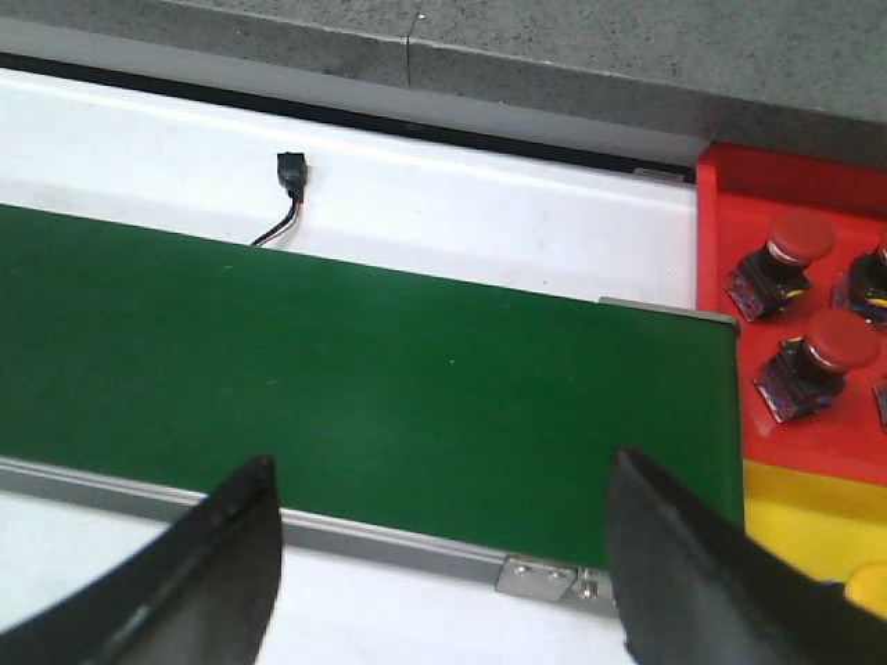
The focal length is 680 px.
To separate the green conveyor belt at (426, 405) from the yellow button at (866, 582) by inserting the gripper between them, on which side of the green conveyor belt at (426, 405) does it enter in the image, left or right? Right.
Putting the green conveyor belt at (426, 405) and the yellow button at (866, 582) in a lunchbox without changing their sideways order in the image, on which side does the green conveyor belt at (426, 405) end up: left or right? Left.
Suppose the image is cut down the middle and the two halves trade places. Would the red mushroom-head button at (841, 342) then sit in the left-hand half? Yes.
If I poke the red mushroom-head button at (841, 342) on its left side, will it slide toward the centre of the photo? No.
